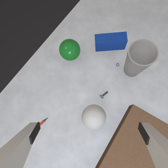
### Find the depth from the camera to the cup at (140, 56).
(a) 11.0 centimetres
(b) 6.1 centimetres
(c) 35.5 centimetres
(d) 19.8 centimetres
c

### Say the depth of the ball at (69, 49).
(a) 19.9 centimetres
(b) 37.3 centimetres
b

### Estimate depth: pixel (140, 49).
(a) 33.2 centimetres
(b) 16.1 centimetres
a

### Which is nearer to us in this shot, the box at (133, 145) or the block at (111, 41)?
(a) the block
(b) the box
b

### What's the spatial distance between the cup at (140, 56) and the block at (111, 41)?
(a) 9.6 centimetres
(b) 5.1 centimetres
a

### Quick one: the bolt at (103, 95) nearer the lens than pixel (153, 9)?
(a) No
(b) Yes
b

